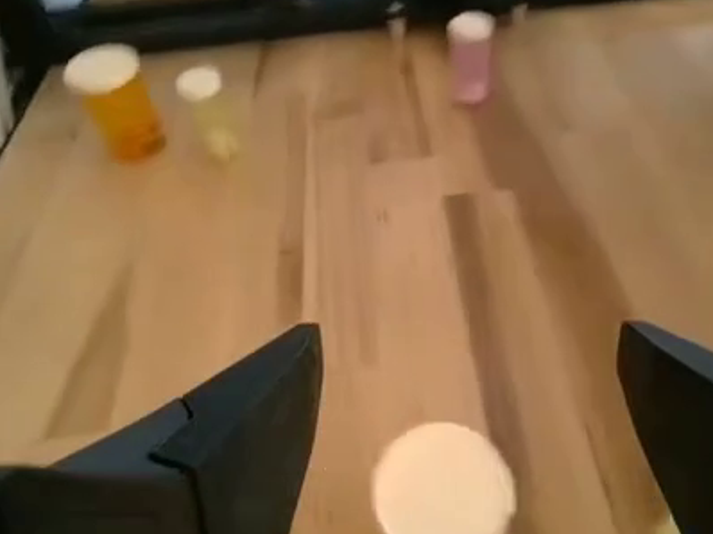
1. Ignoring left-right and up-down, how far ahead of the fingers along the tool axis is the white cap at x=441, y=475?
2.3 inches forward.
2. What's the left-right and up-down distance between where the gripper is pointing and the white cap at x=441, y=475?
Go 0.2 inches to the left and 3.3 inches down.
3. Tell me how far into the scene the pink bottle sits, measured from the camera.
I'd estimate 15.5 inches.
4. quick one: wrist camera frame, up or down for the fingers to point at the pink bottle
I'd say up.
